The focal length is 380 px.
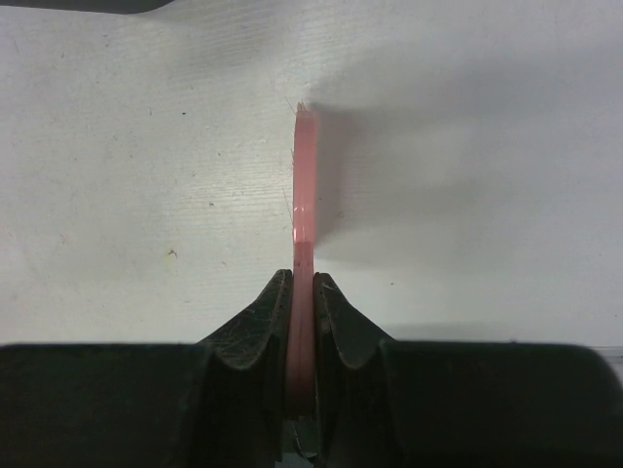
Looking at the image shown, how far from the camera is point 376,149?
269mm

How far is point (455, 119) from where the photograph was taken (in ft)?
0.831

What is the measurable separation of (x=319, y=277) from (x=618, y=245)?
0.260 metres

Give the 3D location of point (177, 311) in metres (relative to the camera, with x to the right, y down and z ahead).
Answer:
(-0.122, 0.073, 0.353)

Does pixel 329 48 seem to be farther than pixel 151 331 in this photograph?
No

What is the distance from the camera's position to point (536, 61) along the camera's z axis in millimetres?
233

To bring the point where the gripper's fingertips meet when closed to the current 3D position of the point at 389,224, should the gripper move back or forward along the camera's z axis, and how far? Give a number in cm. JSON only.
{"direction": "forward", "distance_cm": 14.1}

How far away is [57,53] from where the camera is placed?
0.271 meters

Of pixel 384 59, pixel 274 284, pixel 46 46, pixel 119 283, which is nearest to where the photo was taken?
pixel 274 284

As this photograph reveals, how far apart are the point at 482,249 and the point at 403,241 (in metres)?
0.059

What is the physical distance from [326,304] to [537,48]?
227mm

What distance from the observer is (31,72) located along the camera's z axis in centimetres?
28.0

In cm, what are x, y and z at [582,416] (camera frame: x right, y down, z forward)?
(2.2, 1.4, 3.0)

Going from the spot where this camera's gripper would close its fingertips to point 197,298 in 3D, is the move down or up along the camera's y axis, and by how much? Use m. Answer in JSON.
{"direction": "down", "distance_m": 0.041}

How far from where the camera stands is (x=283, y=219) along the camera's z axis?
0.985 ft

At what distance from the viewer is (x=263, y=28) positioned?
0.247 meters

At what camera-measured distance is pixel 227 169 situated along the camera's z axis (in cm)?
28.9

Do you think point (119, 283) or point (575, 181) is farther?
point (119, 283)

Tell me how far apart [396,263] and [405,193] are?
0.058 metres

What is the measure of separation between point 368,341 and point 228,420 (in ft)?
0.148

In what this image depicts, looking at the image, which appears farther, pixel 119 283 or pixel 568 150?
pixel 119 283

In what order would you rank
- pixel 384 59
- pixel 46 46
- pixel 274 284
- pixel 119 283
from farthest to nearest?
pixel 119 283, pixel 46 46, pixel 384 59, pixel 274 284

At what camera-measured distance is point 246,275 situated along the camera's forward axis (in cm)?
32.6

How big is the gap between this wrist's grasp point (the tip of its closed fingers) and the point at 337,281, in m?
0.170

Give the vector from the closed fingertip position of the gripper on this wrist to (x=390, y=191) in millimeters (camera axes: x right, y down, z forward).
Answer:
(62, -49, 130)

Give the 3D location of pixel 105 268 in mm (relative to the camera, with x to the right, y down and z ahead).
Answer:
(-184, 32, 344)

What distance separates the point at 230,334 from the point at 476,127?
23.3cm
